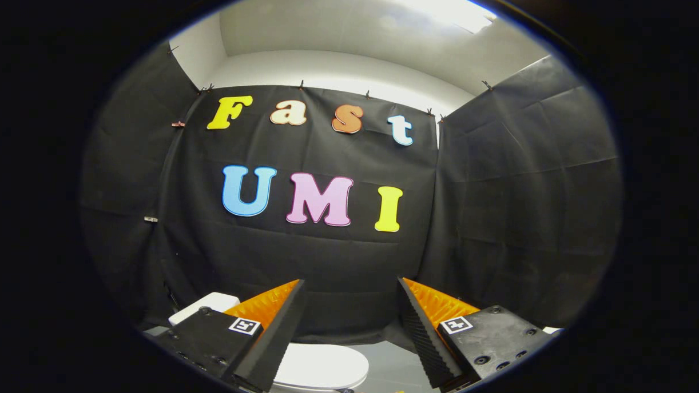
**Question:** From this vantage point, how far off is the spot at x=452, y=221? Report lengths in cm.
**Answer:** 99.2 centimetres

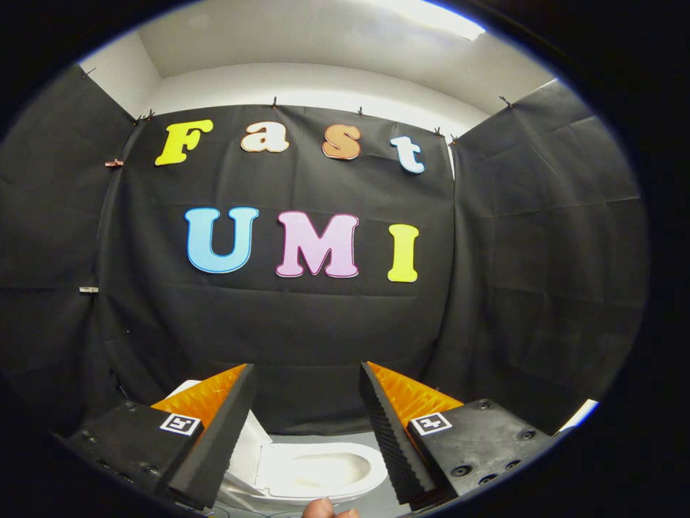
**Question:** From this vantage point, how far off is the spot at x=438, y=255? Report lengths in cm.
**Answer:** 115.8 centimetres

